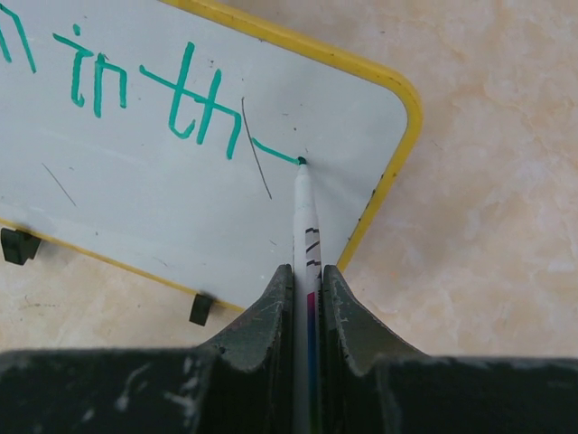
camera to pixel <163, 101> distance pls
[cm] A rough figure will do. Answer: approximately 18 centimetres
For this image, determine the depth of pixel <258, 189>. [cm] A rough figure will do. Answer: approximately 20 centimetres
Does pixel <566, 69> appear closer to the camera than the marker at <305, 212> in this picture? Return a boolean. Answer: false
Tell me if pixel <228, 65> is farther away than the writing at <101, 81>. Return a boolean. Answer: false
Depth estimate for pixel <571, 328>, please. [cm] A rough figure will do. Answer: approximately 32 centimetres
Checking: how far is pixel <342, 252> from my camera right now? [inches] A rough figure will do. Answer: approximately 8 inches
